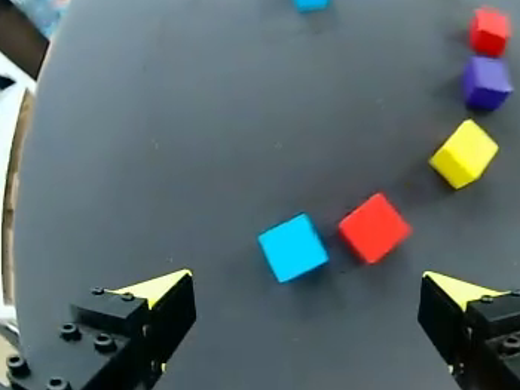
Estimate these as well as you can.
The width of the blue cube near 294,248 is 3.3 centimeters.
